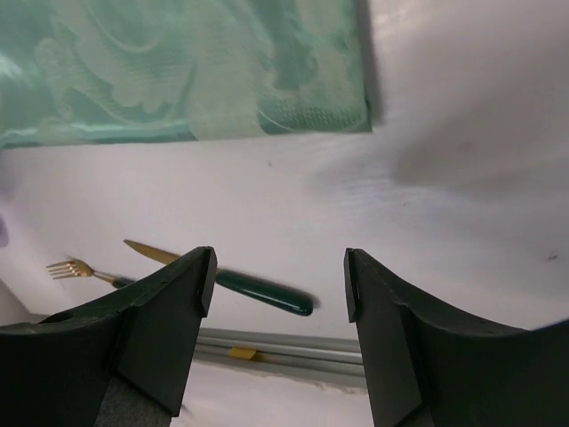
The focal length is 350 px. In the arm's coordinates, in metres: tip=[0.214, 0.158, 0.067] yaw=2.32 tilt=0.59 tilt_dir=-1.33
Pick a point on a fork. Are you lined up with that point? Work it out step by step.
Fork: at (74, 267)
Where the gripper would land: (331, 198)
Offset right in the image ≈ -0.316 m
Offset up in the image ≈ -0.188 m
Image right, in the arm's axes = (cos(yaw), sin(yaw)) = (cos(2.32), sin(2.32)) = (-0.681, 0.732)
Image up, in the arm's axes = (-sin(yaw), cos(yaw)) = (-0.732, -0.681)
Move = offset right × image right + offset up × image up = -0.316 × (-0.681, 0.732) + (-0.188) × (-0.732, -0.681) = (0.353, -0.103) m
Goal = tip + move = (0.214, 0.158) + (0.353, -0.103) = (0.567, 0.055) m
Distance to move = √(0.353² + (-0.103)²) = 0.368 m
Lined up (within 0.02 m)? 0.368 ≥ 0.02, so no
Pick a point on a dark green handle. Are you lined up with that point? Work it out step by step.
Dark green handle: at (285, 298)
Where the gripper would land: (331, 198)
Offset right in the image ≈ -0.027 m
Offset up in the image ≈ -0.087 m
Image right, in the arm's axes = (cos(yaw), sin(yaw)) = (cos(2.32), sin(2.32)) = (-0.681, 0.732)
Image up, in the arm's axes = (-sin(yaw), cos(yaw)) = (-0.732, -0.681)
Move = offset right × image right + offset up × image up = -0.027 × (-0.681, 0.732) + (-0.087) × (-0.732, -0.681) = (0.082, 0.039) m
Goal = tip + move = (0.214, 0.158) + (0.082, 0.039) = (0.296, 0.197) m
Distance to move = √(0.082² + 0.039²) = 0.091 m
Lined up (within 0.02 m)? 0.091 ≥ 0.02, so no
